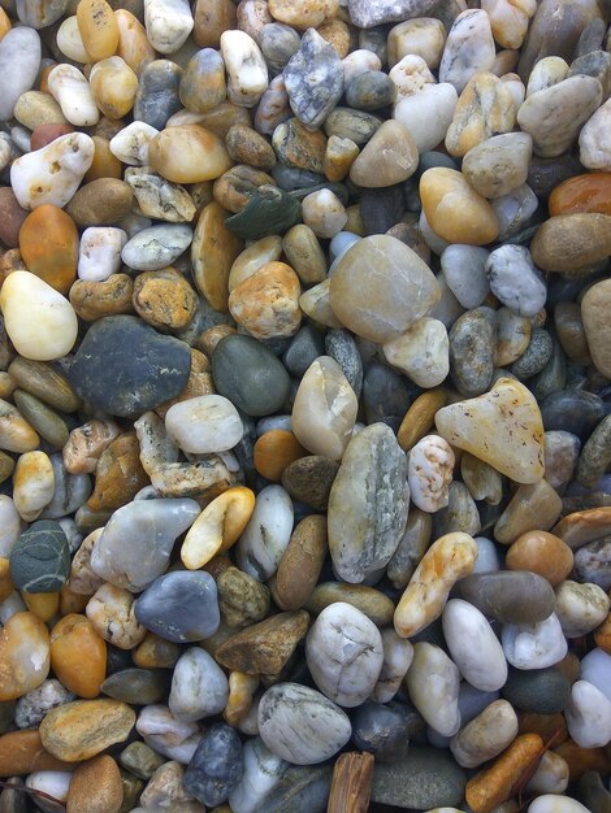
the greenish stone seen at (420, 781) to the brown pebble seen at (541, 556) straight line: 3.7 inches
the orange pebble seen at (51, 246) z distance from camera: 19.2 inches
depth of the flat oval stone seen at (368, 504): 17.8 inches
